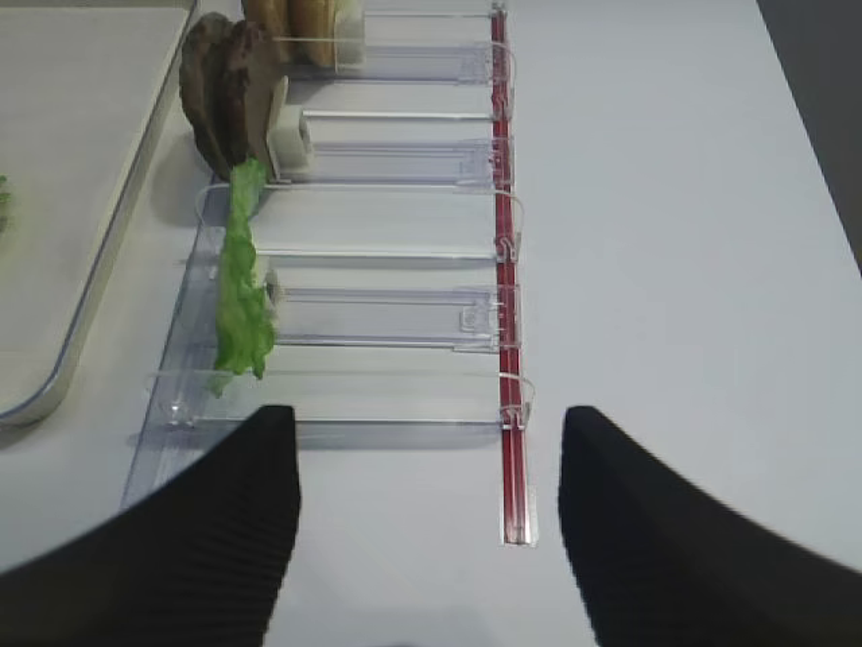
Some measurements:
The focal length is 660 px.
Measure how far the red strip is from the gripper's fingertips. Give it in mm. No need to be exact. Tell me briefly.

approx 203 mm

